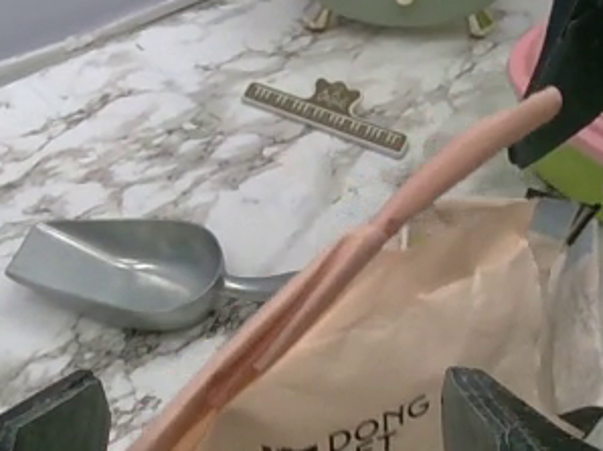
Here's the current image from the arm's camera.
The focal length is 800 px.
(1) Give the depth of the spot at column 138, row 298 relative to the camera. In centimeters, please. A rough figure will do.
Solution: 51cm.
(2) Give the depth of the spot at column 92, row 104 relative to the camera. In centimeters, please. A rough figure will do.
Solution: 68cm.
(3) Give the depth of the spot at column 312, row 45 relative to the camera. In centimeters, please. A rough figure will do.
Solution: 74cm.
